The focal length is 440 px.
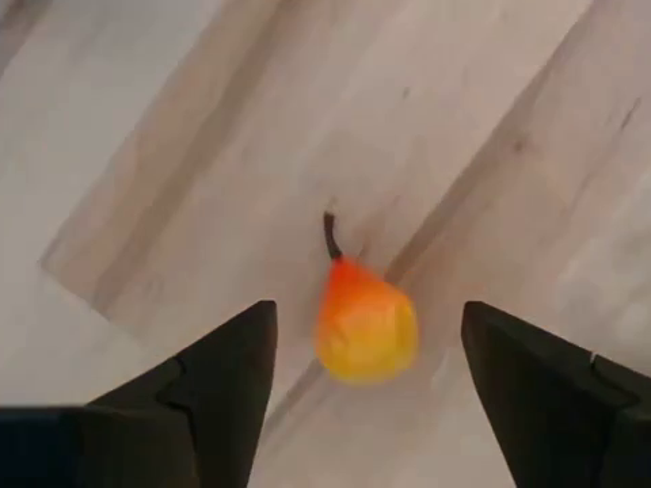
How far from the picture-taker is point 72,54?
0.14 meters

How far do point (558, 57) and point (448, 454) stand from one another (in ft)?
0.44

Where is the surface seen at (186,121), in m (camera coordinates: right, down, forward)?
(-0.044, -0.039, 0.141)

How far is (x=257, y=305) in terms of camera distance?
0.334ft

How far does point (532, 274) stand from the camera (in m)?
0.14

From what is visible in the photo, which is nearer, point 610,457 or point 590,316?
point 610,457

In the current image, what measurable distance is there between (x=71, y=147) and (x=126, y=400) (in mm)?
113

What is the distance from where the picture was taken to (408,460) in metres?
0.15

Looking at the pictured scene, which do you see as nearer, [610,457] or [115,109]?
[610,457]

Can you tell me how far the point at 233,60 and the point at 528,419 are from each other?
127 millimetres

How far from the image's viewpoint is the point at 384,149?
0.14m

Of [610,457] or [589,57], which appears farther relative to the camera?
[589,57]

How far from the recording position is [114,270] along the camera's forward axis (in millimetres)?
146

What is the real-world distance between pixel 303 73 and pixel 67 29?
3.02 inches

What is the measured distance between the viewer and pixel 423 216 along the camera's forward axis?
141 mm

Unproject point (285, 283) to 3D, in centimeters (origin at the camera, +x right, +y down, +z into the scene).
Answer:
(-1.3, 1.3, 14.4)

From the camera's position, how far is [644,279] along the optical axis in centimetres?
14.0

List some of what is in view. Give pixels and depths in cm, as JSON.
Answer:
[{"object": "small orange-red fruit", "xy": [365, 326], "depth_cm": 11.7}]
